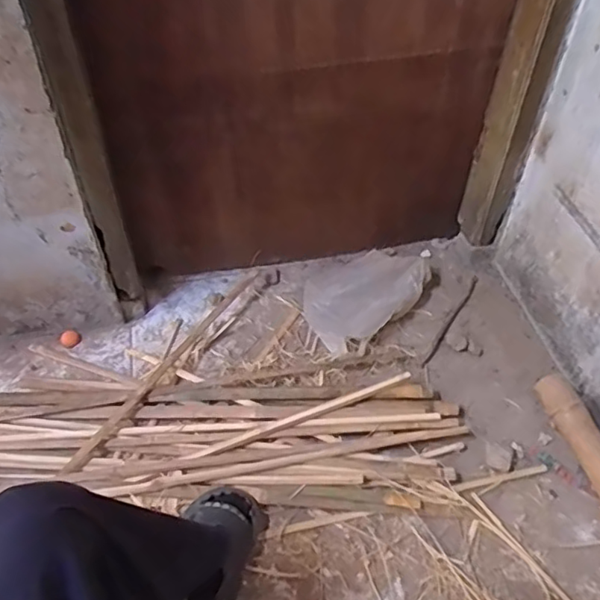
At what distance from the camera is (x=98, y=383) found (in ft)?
4.173

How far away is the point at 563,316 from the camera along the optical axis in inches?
49.38

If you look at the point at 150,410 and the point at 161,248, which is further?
the point at 161,248

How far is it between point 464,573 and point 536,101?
2.991 feet

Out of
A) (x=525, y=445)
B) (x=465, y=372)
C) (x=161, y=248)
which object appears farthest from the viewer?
(x=161, y=248)

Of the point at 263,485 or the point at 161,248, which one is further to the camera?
the point at 161,248

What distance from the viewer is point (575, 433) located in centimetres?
115.3

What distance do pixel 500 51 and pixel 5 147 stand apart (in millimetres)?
995

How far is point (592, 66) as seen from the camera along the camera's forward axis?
1.056 meters

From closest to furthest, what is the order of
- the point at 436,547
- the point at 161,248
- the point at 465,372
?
1. the point at 436,547
2. the point at 465,372
3. the point at 161,248

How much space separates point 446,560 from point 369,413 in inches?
11.68

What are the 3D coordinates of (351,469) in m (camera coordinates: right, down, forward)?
(0.097, 0.318, 1.107)

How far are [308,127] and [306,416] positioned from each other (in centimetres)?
60.7

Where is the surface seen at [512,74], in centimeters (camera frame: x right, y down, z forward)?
(42.1, -44.8, 117.8)

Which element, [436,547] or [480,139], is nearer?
[436,547]

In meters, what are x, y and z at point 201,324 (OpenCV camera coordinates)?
(-0.224, 0.056, 1.340)

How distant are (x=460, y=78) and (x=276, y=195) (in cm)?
47.2

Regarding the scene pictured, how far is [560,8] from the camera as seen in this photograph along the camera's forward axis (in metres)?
1.067

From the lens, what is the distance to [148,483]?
1079 millimetres

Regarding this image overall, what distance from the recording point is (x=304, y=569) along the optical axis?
1.007 metres

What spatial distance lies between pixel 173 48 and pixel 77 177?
0.314 metres

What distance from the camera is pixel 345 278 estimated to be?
55.66 inches

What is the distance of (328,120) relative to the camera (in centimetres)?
126.0
